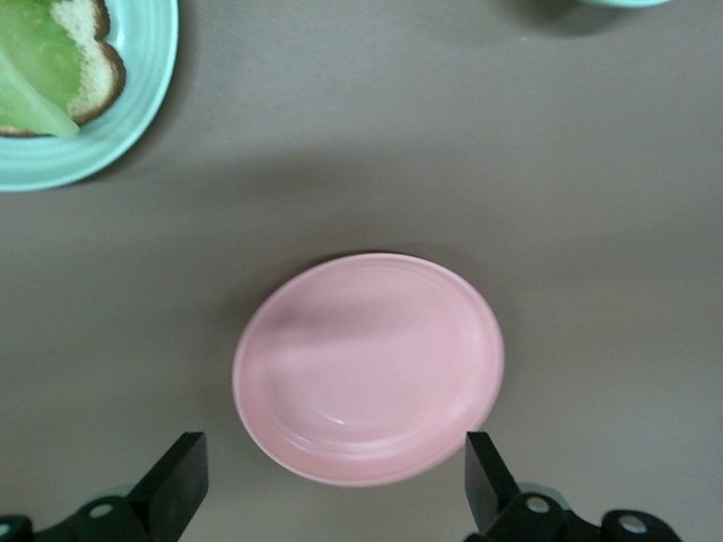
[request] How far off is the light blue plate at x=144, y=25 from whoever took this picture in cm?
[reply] The depth of the light blue plate at x=144, y=25 is 23.8 cm.
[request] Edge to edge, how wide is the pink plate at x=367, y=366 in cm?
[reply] The true width of the pink plate at x=367, y=366 is 20.0 cm.
